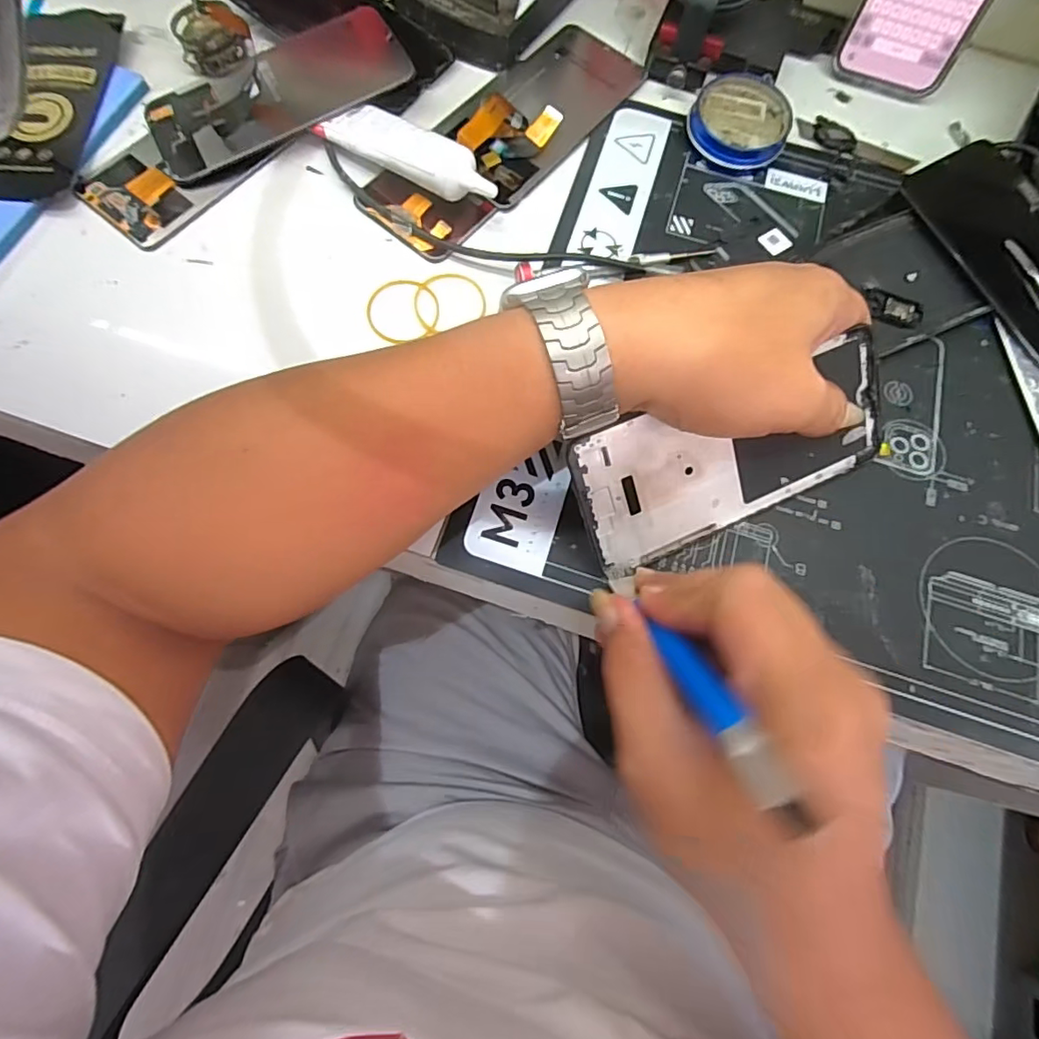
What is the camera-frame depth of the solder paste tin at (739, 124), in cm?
36.7
